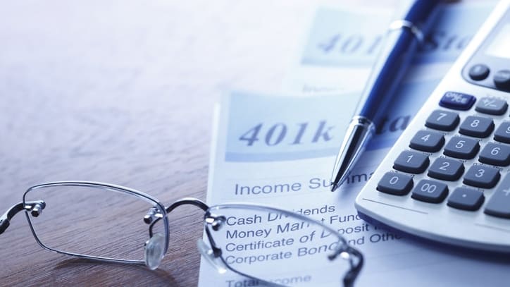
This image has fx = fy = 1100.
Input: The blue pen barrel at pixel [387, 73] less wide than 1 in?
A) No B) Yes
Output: B)
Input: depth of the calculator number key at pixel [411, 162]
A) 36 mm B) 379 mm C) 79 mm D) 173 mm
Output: B)
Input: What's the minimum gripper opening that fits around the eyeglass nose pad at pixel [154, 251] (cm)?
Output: 0.7 cm
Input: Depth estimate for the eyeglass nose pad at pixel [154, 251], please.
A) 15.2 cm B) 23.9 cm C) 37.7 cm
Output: C)
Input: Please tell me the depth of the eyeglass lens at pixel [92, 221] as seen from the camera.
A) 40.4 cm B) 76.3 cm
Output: A)
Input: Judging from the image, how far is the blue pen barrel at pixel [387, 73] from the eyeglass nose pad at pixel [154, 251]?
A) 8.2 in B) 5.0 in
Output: B)
